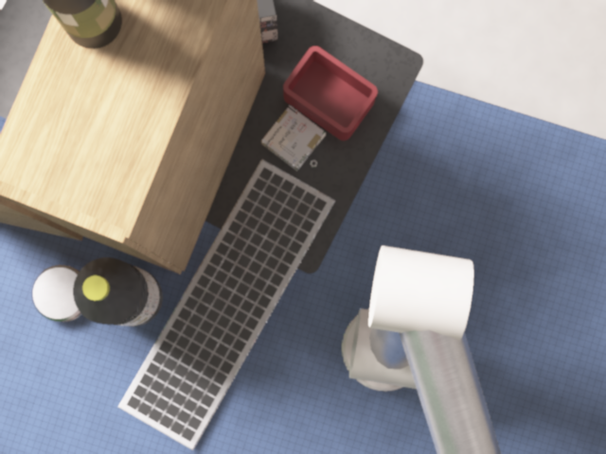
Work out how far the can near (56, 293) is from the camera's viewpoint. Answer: 1.54 m
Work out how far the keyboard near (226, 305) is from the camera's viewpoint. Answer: 1.56 m
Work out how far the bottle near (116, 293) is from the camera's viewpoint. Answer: 1.31 m
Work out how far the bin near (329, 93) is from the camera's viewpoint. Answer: 1.61 m
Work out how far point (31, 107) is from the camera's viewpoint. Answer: 1.06 m
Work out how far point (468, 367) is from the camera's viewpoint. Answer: 1.20 m
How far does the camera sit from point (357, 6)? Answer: 2.59 m
